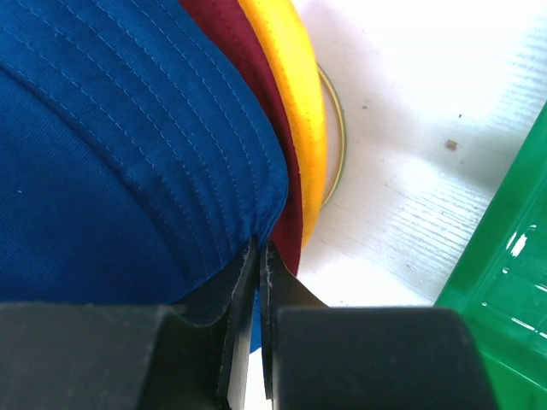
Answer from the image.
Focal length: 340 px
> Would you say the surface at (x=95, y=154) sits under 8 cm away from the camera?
No.
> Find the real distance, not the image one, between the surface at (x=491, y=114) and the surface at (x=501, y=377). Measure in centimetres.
Roughly 14.8 cm.
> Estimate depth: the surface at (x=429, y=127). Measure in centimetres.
Roughly 18.8 cm.
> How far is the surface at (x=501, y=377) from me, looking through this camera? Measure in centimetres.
Roughly 19.0 cm.
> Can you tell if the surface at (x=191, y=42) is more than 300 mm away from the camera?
No.
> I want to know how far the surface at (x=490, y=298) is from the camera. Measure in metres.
Roughly 0.190 m.
